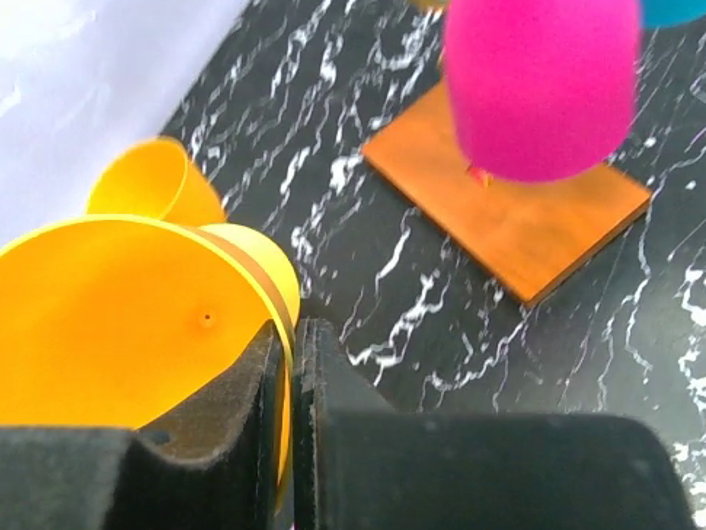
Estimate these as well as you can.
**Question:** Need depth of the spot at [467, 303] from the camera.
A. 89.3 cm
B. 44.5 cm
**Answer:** B

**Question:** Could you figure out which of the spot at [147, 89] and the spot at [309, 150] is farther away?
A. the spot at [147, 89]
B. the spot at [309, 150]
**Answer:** A

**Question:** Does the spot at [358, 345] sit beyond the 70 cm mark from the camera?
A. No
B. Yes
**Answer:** A

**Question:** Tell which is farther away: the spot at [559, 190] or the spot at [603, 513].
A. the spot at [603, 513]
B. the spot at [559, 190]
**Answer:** B

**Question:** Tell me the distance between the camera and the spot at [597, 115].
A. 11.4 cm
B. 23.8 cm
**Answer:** B

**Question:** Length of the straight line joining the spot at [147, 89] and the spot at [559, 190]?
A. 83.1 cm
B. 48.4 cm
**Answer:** B

